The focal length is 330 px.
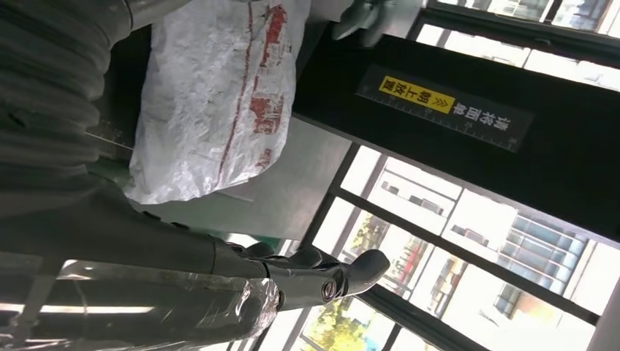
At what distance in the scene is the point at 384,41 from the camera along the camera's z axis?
474 millimetres

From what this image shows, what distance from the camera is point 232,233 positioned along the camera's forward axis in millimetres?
596

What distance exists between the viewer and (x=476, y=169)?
0.400 metres

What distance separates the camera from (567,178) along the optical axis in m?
0.364

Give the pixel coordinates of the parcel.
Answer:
(218, 94)

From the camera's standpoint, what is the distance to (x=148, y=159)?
1.017 ft

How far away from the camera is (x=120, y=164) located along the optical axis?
0.325 m

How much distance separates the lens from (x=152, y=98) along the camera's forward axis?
0.293 meters

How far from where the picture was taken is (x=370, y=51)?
1.575 ft

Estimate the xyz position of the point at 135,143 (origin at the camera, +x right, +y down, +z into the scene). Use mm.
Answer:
(-169, -29, 313)
